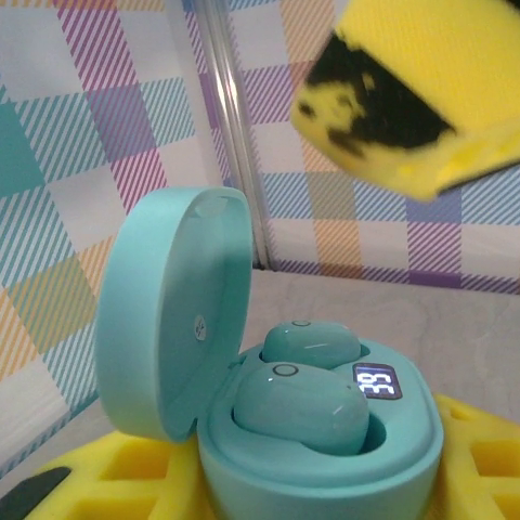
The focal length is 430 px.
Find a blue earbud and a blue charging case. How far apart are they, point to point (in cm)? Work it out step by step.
Blue earbud: pixel (301, 403), depth: about 6.1 cm
Blue charging case: pixel (171, 368), depth: about 6.5 cm
Offset in the image plane: about 2.1 cm
Depth offset = 6.5 - 6.1 = 0.4 cm
Total distance = sqrt(offset in the image plane^2 + depth offset^2) = sqrt(2.1^2 + 0.4^2) = 2.1 cm
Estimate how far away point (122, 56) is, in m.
0.557
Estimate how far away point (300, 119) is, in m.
0.062
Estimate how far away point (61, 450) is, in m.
0.453
